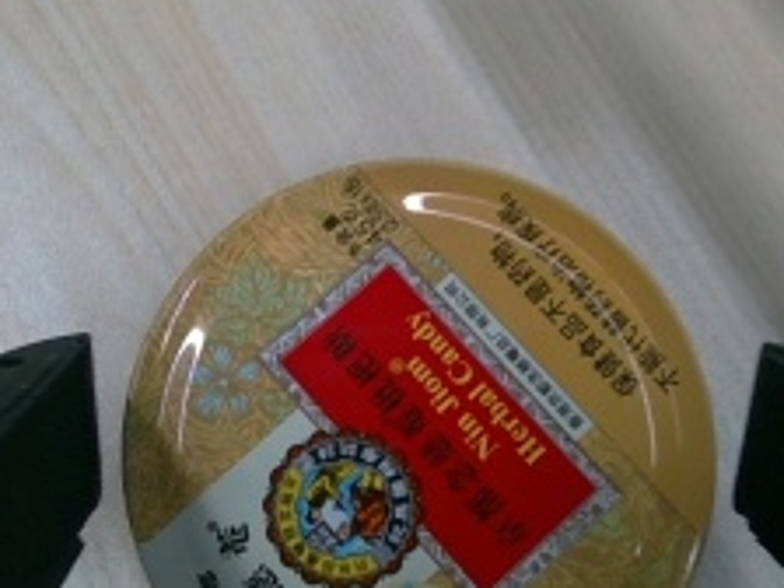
Q1. Roughly how long would you say the red label is, in centimeters?
A1. Best guess, 3.5 cm.

Q2. Determine the physical width of the red label. [centimeters]
A2. My estimate is 1.4 cm.

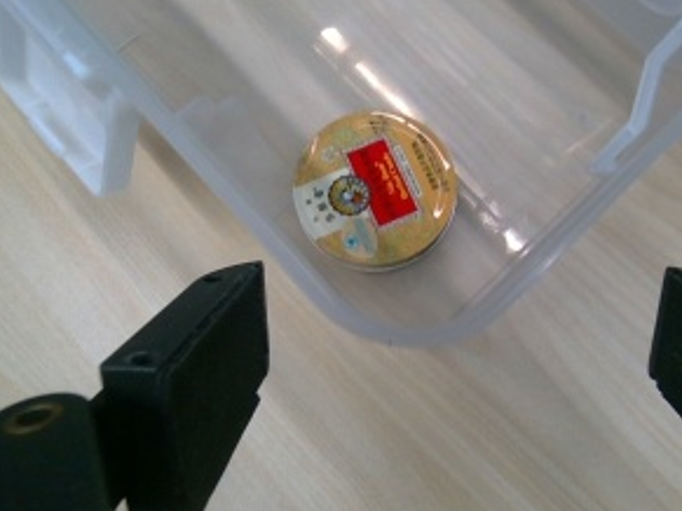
Q3. Determine the physical width of the round gold candy tin. [centimeters]
A3. My estimate is 6.7 cm.

